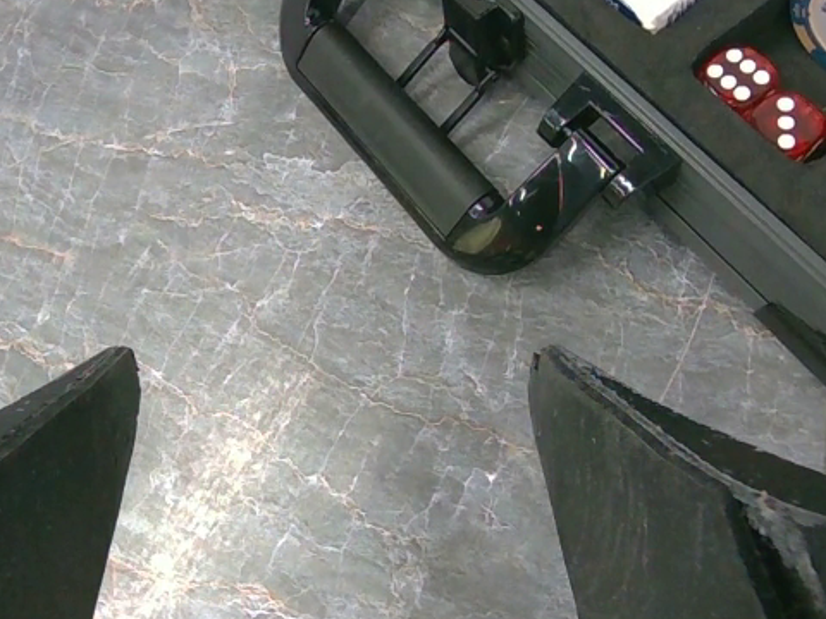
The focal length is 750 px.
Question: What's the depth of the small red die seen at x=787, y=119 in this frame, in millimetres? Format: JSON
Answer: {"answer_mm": 192}

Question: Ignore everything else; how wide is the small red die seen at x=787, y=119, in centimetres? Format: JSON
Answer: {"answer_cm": 1.8}

